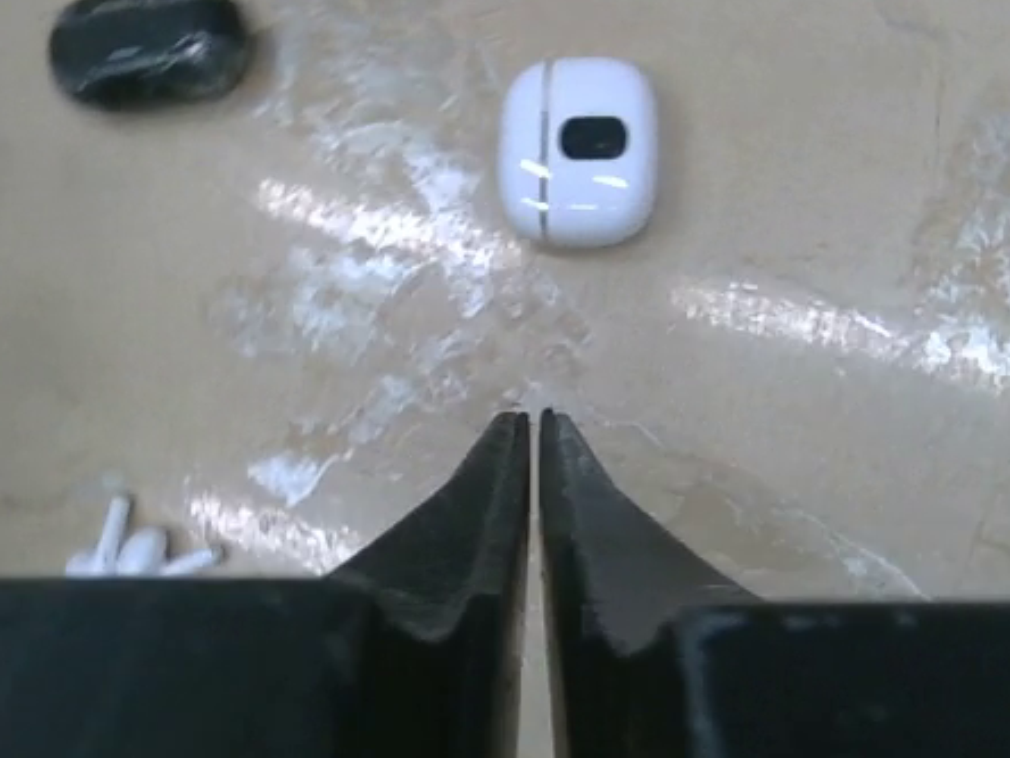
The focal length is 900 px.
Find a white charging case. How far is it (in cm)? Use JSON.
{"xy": [578, 117], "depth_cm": 24.3}
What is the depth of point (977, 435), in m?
0.235
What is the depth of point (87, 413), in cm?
29.1
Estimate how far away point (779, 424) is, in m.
0.246
